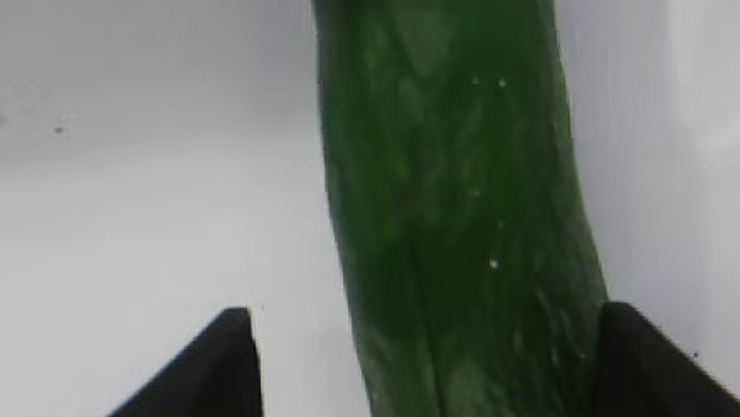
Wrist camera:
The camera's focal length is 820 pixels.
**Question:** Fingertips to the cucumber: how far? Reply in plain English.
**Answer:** The Euclidean distance from the gripper fingertips to the cucumber is 0.016 m.

